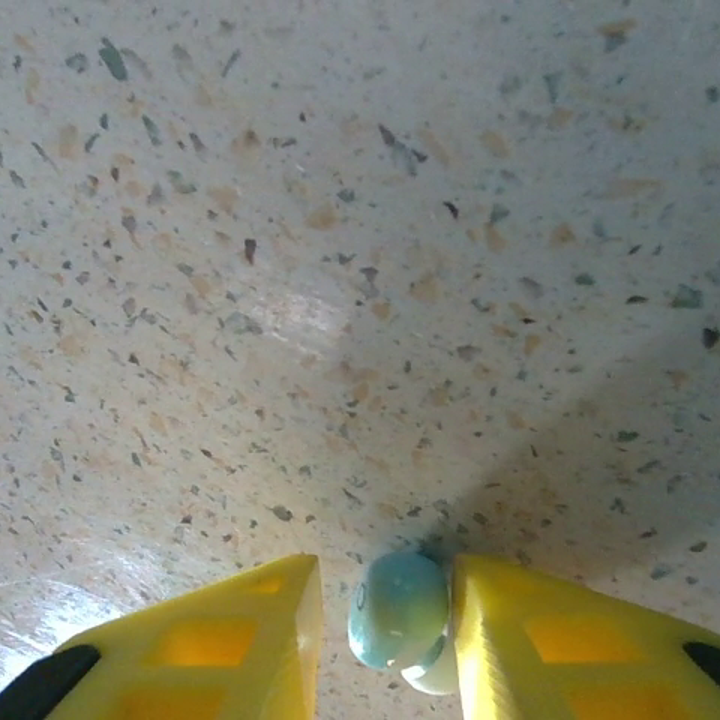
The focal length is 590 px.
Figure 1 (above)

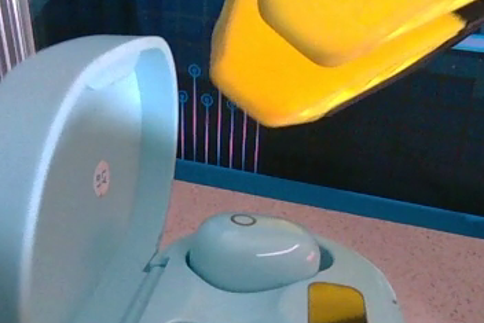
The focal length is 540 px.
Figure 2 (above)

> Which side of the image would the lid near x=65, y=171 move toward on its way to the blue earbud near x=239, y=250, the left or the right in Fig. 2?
Right
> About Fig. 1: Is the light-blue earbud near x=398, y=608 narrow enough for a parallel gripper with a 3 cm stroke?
Yes
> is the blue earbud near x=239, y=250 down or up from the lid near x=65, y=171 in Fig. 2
Down
